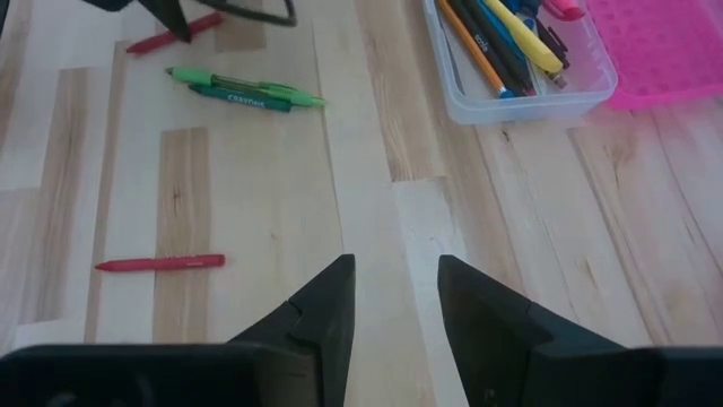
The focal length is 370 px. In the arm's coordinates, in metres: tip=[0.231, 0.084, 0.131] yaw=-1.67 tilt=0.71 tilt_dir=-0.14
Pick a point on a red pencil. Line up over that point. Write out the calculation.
Red pencil: at (158, 265)
Spot straight below the gripper: (371, 310)
Offset right in the picture ≈ -0.149 m
Offset up in the picture ≈ 0.030 m
Picture right, in the arm's axes = (cos(yaw), sin(yaw)) = (cos(-1.67), sin(-1.67)) = (-0.099, -0.995)
Picture up, in the arm's axes = (-sin(yaw), cos(yaw)) = (0.995, -0.099)
Move = offset right × picture right + offset up × picture up = -0.149 × (-0.099, -0.995) + 0.030 × (0.995, -0.099) = (0.045, 0.145) m
Goal = tip + move = (0.231, 0.084) + (0.045, 0.145) = (0.276, 0.229) m
Length of the move = √(0.045² + 0.145²) = 0.152 m
Lined up before the move (within 0.02 m)? 0.152 ≥ 0.02, so no
